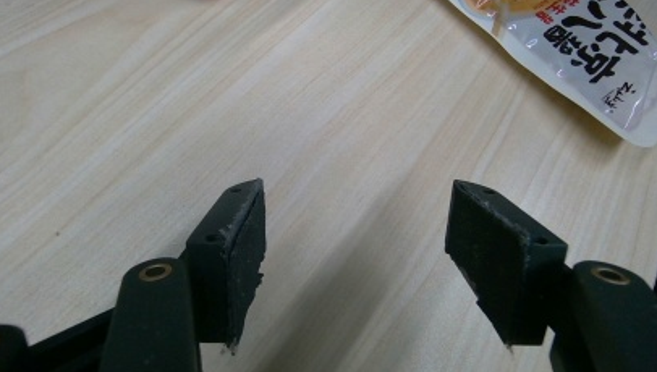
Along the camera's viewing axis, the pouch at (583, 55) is 16.8 cm out.
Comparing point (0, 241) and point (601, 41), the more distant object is point (601, 41).
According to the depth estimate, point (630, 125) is 15.5 cm from the camera.
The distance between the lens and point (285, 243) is 13.0 cm.
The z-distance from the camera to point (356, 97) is 15.9 cm.
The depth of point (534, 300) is 7.0 cm.
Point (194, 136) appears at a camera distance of 14.1 cm.
